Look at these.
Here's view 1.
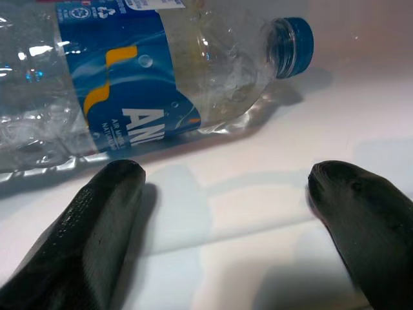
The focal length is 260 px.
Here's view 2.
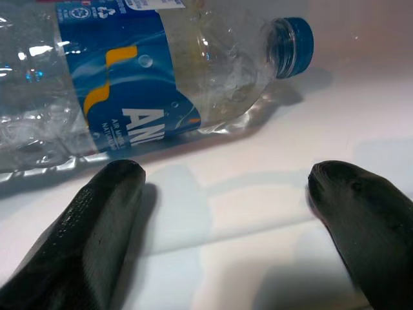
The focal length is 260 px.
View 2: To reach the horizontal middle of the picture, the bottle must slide right.
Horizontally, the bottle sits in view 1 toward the left.
